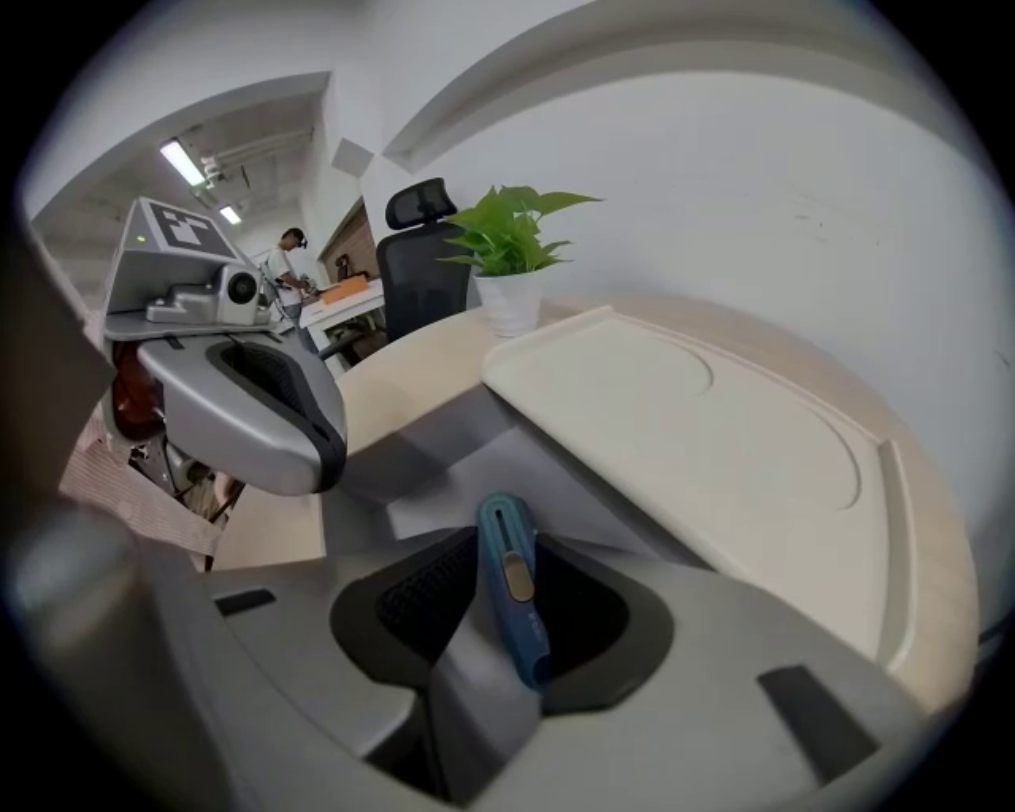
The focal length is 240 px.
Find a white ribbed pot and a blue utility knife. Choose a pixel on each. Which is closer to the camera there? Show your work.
White ribbed pot: at (513, 300), depth: about 32.4 cm
Blue utility knife: at (505, 525), depth: about 12.5 cm
Depths: 12.5 < 32.4
Closer: blue utility knife
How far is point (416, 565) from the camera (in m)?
0.067
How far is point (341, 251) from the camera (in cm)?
259.5
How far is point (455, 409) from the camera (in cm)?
15.7
